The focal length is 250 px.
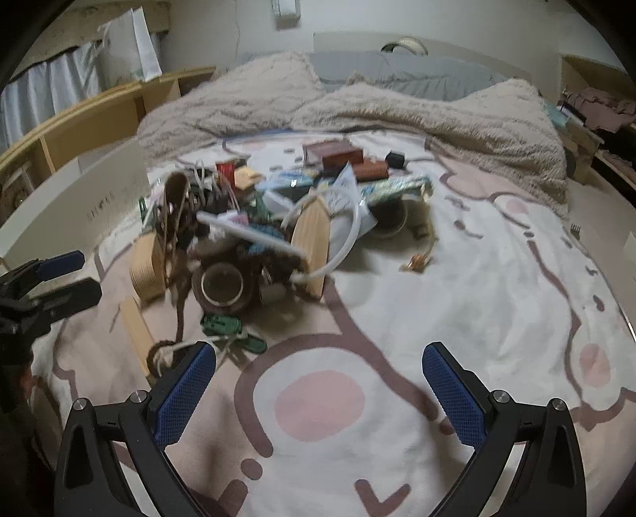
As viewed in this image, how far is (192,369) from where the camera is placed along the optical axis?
0.279 feet

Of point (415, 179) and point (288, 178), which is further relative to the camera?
point (288, 178)

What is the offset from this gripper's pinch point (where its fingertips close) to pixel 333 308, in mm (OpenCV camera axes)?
(8, -12, 40)

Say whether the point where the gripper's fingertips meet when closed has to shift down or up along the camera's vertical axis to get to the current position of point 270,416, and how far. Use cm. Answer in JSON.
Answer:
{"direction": "down", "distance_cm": 4.1}

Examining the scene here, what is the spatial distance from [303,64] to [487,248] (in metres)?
0.843

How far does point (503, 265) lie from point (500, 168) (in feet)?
0.896

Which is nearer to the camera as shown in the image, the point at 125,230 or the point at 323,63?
the point at 125,230

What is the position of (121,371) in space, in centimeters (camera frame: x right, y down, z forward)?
(-15.2, 7.5, 13.1)

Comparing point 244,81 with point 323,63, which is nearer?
point 244,81

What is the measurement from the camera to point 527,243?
0.644 ft

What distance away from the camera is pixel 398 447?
97 millimetres

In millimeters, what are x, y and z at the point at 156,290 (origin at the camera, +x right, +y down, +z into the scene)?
(-143, 15, 181)

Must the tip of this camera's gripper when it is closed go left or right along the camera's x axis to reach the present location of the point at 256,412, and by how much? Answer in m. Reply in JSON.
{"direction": "left", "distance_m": 0.037}

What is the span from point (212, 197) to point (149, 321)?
13.8cm

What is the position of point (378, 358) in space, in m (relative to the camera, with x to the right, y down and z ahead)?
(0.035, 0.050, 0.137)

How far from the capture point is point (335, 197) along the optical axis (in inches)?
8.25

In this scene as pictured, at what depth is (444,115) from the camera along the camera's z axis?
369 millimetres

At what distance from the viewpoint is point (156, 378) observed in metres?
0.118

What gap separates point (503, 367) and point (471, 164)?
1.232 ft

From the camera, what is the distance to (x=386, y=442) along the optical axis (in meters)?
0.100

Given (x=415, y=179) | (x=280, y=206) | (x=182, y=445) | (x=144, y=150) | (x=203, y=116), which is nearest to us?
(x=182, y=445)

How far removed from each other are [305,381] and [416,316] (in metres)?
0.084

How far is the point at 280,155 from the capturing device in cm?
41.3

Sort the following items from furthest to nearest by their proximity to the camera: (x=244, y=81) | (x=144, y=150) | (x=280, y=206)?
(x=244, y=81)
(x=144, y=150)
(x=280, y=206)

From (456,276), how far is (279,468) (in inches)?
7.13

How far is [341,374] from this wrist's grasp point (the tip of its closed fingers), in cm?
2.4

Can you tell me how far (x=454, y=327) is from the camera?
5.71 inches
